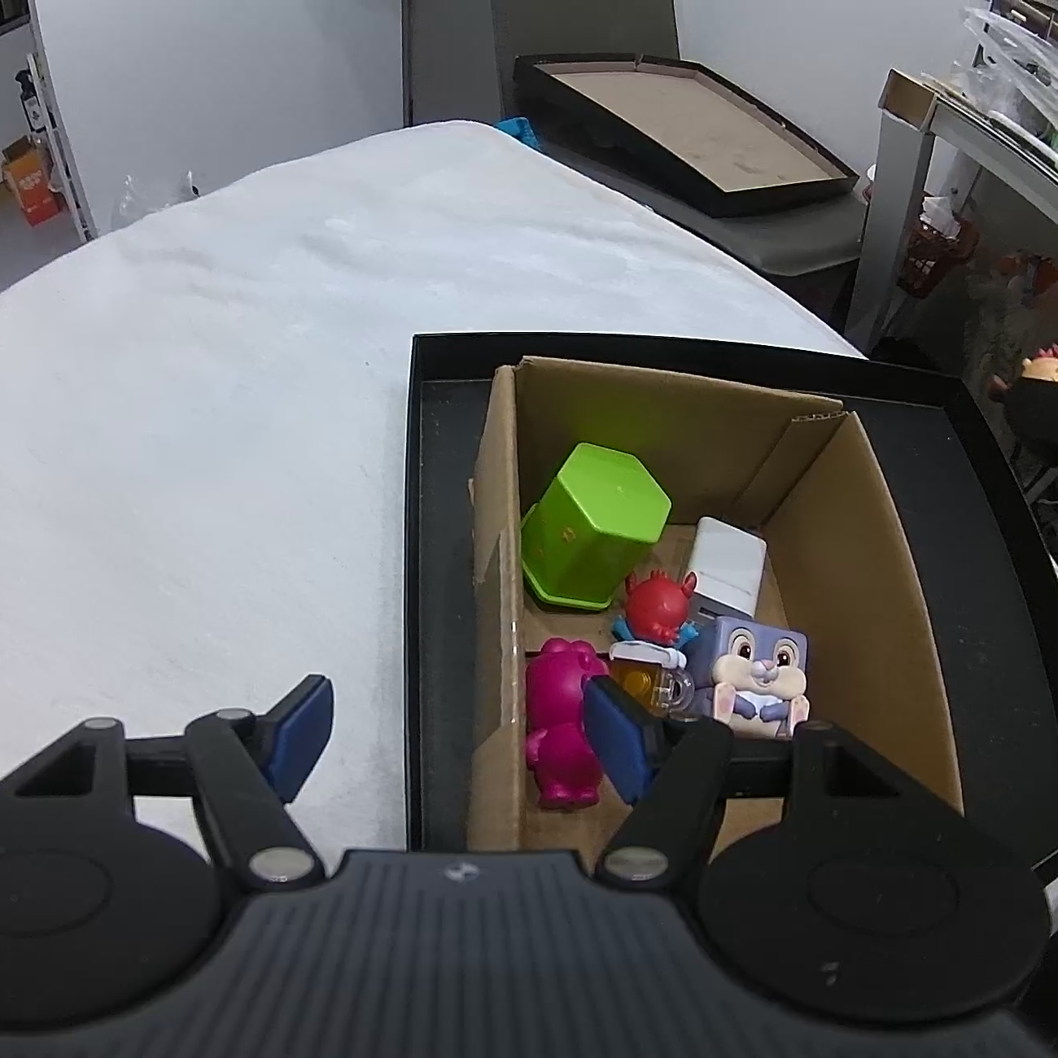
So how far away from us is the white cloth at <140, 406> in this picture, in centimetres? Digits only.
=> 35.6
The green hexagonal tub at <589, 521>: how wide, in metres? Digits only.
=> 0.048
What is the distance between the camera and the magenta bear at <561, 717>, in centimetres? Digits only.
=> 21.4
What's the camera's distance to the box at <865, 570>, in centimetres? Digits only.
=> 21.0
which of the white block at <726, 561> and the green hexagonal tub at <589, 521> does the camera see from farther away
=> white block
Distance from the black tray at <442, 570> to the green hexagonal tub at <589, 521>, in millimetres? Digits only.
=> 89
